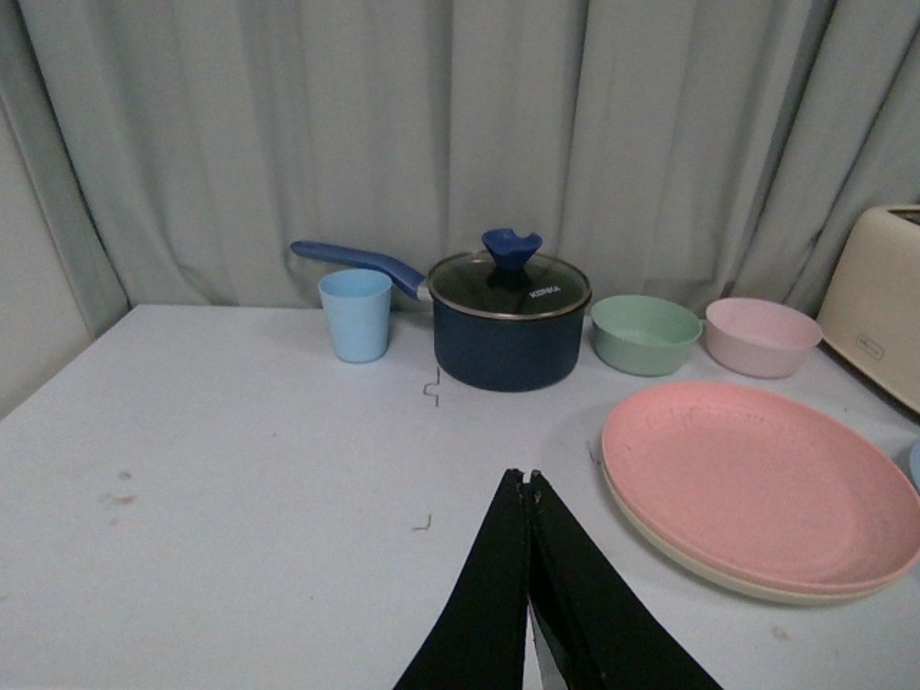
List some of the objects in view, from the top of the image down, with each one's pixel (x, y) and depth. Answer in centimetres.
- gray curtain: [692, 153]; 60.3 cm
- dark blue saucepan: [582, 286]; 58.8 cm
- gray curtain: [101, 299]; 67.1 cm
- light blue cup: [355, 302]; 57.7 cm
- cream toaster: [870, 309]; 59.7 cm
- green bowl: [631, 334]; 68.4 cm
- pink bowl: [749, 337]; 67.3 cm
- pink plate: [758, 493]; 45.2 cm

